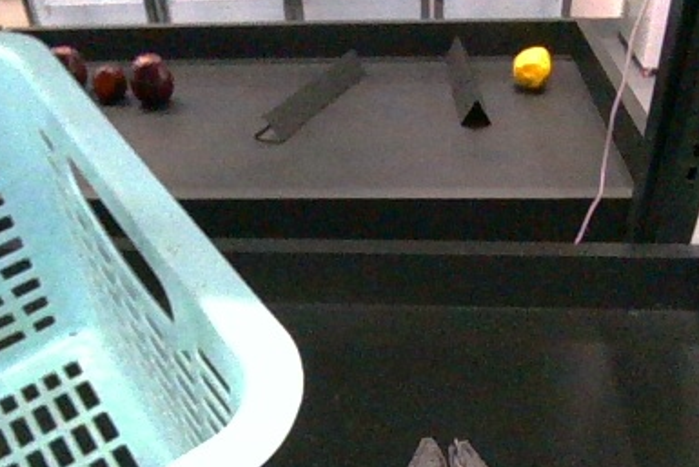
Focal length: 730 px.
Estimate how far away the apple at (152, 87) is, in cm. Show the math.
True size ≈ 9.2 cm
Endpoints: (152, 53), (152, 108)
Size in pixels = 108 - 53 = 55 px
Distance from the camera = focal length × true size / size in pixels = 730 × 9.2 / 55 = 122.1 cm
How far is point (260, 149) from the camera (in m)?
1.09
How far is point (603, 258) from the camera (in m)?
0.75
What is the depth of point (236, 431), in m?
0.21
